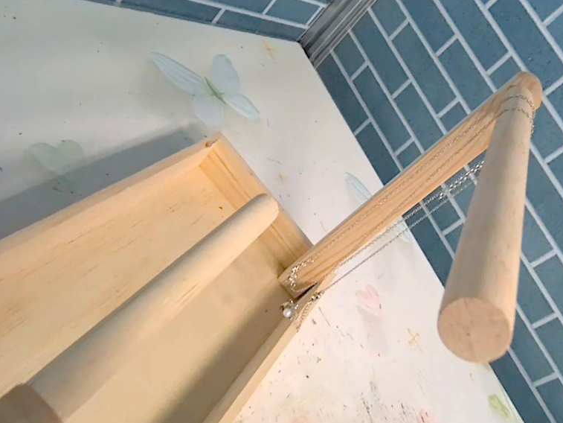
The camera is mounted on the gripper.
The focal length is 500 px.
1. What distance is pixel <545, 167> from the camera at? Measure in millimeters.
557 millimeters
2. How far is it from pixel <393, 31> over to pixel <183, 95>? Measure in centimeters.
32.8 centimeters
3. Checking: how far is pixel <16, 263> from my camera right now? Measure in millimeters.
300 millimeters
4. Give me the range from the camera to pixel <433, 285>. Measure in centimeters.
59.0 centimeters
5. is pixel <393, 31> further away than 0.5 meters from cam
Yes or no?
yes
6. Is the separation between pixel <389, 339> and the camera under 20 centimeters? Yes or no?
no
